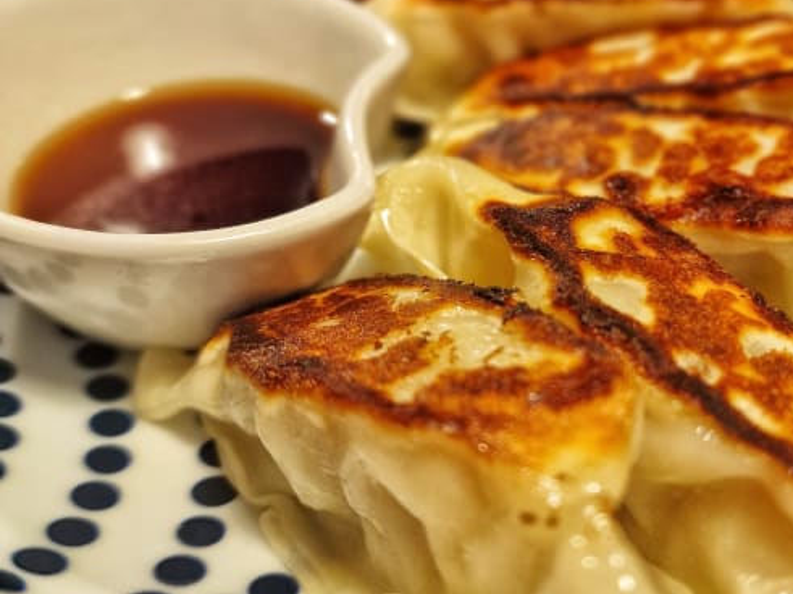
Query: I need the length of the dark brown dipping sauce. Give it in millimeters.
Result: It's 47 mm long.
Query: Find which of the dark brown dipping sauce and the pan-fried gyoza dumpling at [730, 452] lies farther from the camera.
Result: The dark brown dipping sauce, I'd say.
